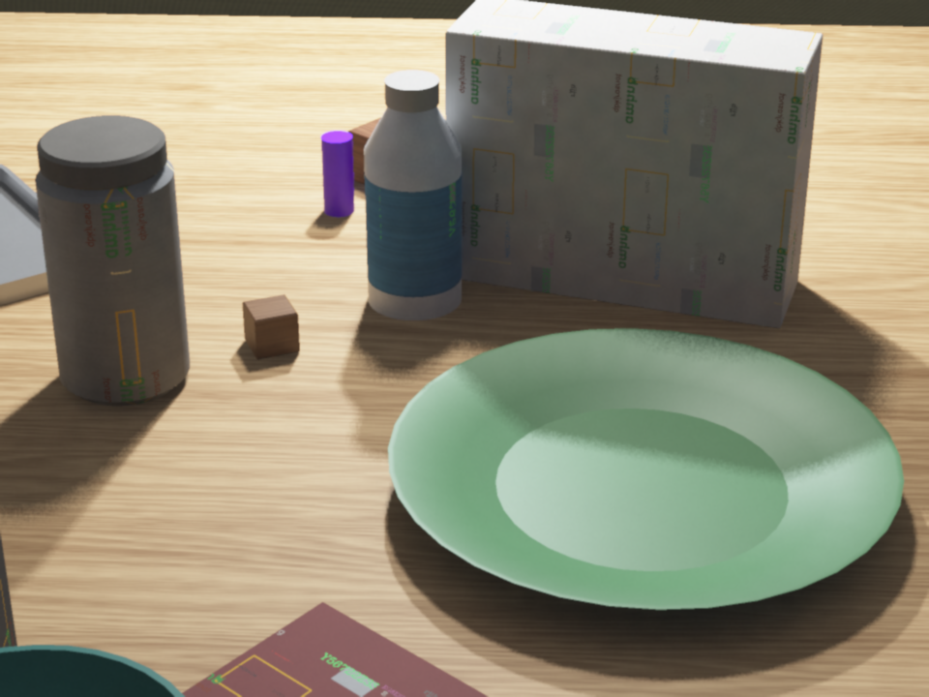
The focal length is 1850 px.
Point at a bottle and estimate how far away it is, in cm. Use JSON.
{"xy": [413, 203], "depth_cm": 101.9}
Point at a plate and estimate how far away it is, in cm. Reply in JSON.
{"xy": [645, 469], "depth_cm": 91.4}
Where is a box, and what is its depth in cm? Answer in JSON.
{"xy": [633, 156], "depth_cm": 102.4}
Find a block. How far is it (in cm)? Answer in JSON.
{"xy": [271, 326], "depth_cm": 100.8}
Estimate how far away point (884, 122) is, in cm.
131.0
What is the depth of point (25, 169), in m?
1.237
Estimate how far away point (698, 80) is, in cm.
99.1
